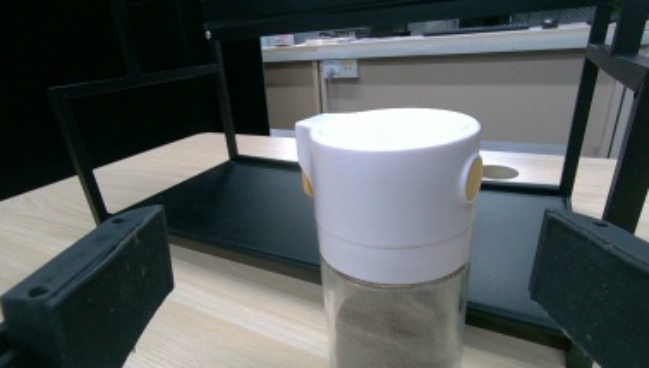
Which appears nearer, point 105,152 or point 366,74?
point 105,152

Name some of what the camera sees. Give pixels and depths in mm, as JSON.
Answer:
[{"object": "white cap", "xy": [388, 245], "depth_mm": 126}]

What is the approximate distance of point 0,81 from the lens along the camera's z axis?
1.059m

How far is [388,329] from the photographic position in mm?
142

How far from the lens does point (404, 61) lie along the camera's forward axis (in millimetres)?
1742

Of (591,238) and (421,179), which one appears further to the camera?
(421,179)

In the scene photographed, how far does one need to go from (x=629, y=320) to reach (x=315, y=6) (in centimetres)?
36.6

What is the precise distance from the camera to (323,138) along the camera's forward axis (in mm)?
126

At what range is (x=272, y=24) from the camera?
0.398 m

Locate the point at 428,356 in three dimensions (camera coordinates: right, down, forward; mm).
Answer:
(41, 69, 148)

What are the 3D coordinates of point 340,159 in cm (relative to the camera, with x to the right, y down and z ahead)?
(0.5, -0.8, 11.9)

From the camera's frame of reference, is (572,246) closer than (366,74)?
Yes

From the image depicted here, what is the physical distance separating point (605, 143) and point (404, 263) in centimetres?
170.1

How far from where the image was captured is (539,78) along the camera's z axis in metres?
1.498

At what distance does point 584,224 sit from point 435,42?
1.694 metres

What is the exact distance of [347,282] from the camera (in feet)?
0.460

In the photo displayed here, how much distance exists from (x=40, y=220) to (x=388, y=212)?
1.397 ft

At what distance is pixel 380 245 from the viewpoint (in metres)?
0.127
